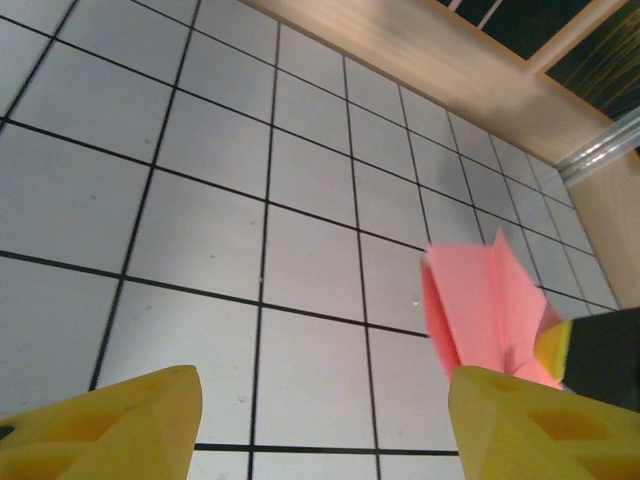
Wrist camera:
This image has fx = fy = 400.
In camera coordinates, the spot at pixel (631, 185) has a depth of 708mm.
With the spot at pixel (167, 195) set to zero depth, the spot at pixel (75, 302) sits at -68mm.
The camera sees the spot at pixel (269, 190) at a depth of 367mm.
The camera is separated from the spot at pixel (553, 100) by 673mm.
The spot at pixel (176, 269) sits 285mm from the camera.
